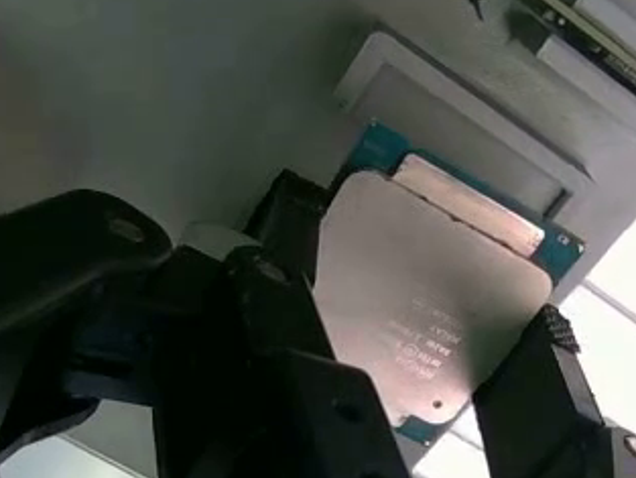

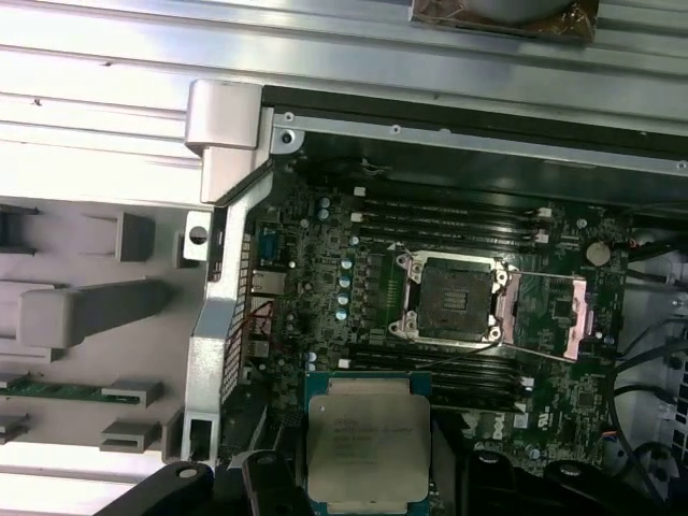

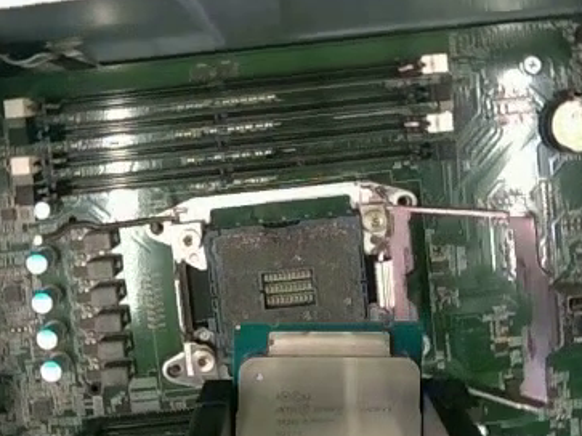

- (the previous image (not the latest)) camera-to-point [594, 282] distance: 35.5cm
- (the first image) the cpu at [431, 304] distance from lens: 14.5cm
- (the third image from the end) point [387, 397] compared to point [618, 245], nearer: point [387, 397]
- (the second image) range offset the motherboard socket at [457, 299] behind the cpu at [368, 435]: 20.2cm
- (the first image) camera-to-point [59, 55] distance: 17.8cm
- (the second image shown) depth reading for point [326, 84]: 36.5cm
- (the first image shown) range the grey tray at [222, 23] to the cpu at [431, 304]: 7.5cm
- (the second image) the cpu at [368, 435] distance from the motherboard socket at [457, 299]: 22.1cm
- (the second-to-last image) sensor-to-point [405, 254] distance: 35.0cm
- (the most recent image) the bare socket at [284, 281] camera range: 24.5cm
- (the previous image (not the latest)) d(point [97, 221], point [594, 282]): 41.9cm
